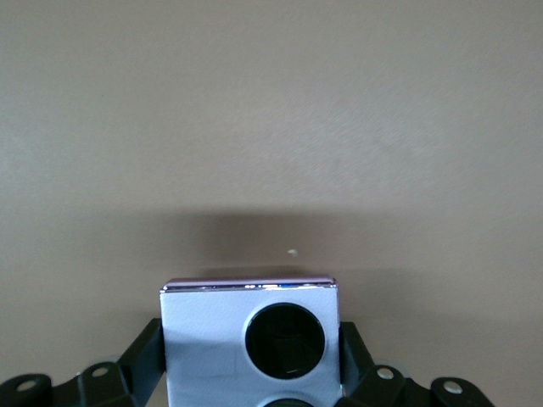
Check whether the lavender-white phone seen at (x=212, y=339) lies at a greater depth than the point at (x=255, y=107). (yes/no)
No.

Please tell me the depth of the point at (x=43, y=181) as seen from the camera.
7.6 inches.

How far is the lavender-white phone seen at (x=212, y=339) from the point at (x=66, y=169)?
5.3 inches.

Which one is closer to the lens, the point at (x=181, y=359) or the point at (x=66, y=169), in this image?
The point at (x=181, y=359).

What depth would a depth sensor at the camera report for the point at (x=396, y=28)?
6.9 inches.

